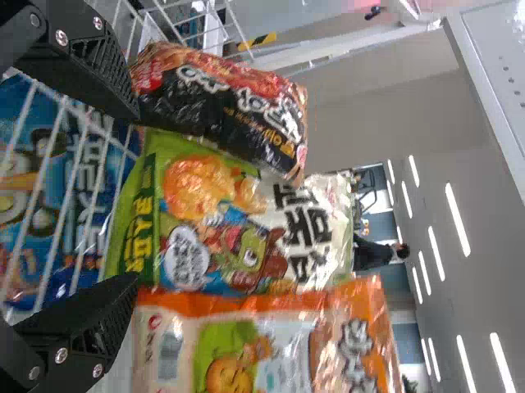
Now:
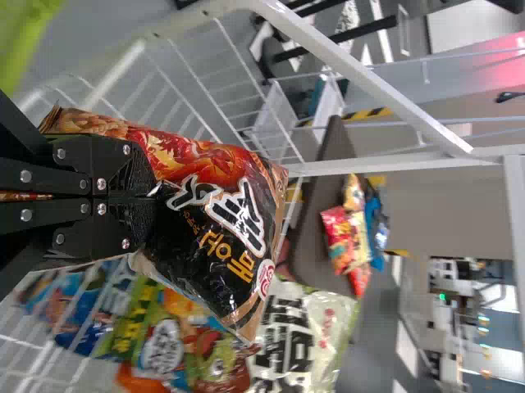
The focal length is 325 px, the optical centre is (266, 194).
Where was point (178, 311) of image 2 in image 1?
[189, 215]
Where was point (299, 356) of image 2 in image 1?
[320, 229]
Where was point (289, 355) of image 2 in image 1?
[313, 230]
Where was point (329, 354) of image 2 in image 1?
[342, 222]
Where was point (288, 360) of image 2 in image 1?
[313, 235]
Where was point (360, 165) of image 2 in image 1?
[318, 51]
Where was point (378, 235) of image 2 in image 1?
hidden
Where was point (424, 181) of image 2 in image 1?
[318, 101]
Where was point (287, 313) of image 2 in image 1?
[296, 195]
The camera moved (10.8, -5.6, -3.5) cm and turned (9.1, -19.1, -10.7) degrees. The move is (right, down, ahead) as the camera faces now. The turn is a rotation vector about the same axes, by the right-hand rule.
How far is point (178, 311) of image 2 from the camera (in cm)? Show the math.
Same point in image 1: (189, 215)
Lens distortion: small
Corrected for the turn = (189, 215) rotated by (-9.1, 19.1, 10.7) degrees = (291, 262)
Disparity in x = 291 - 178 = 113 px
Pixels from centre = 291 - 266 = 25 px
Depth = (focal length * move right - pixels from centre * move ahead) / disparity = (325 * 10.8 - 25 * (-3.5)) / 113 = (3510 - (-87.5)) / 113 = 3597.5 / 113 = 31.8 cm
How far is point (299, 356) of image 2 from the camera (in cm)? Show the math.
Same point in image 1: (320, 229)
Lens distortion: small
Corrected for the turn = (320, 229) rotated by (-9.1, 19.1, 10.7) degrees = (432, 313)
Disparity in x = 432 - 299 = 133 px
Pixels from centre = 432 - 266 = 166 px
Depth = (focal length * move right - pixels from centre * move ahead) / disparity = (325 * 10.8 - 166 * (-3.5)) / 133 = (3510 - (-581)) / 133 = 4091 / 133 = 30.8 cm
